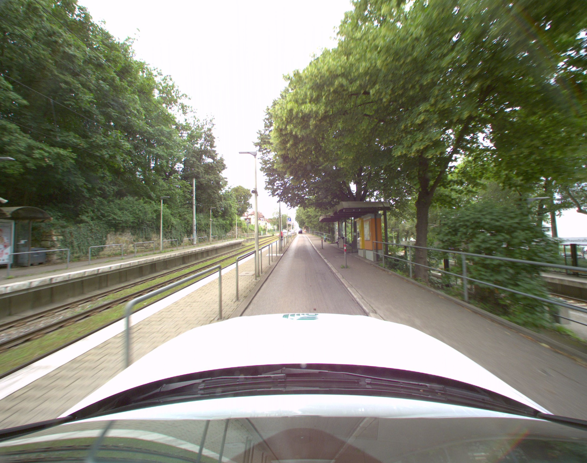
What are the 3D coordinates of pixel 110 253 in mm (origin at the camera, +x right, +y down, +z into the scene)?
(-12466, 1501, 14635)

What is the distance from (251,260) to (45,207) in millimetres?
13466

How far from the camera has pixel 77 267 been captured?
1066 cm

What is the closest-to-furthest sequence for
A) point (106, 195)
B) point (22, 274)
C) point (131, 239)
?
point (22, 274)
point (131, 239)
point (106, 195)

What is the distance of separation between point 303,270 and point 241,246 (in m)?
28.5

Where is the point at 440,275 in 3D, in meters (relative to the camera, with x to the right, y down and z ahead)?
(3.57, 1.12, 5.48)

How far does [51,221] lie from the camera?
412 inches

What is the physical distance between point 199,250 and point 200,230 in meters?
9.08

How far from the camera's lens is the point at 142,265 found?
1264 cm

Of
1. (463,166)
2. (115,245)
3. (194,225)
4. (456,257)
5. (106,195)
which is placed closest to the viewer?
(456,257)

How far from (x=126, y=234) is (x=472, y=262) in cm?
1993

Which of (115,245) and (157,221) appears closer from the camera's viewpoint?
(115,245)

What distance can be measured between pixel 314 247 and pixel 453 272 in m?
14.6

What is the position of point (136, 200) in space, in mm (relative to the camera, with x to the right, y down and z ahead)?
(-14941, -2741, 20348)

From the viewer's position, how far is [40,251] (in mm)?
10952

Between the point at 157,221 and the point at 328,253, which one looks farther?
the point at 157,221

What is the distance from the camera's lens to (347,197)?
16129 millimetres

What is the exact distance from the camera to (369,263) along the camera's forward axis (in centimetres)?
912

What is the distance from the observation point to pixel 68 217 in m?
13.5

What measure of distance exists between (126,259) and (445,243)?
1628cm

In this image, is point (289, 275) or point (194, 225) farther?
point (194, 225)

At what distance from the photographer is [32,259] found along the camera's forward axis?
10.6 metres

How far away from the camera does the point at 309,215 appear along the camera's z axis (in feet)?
125
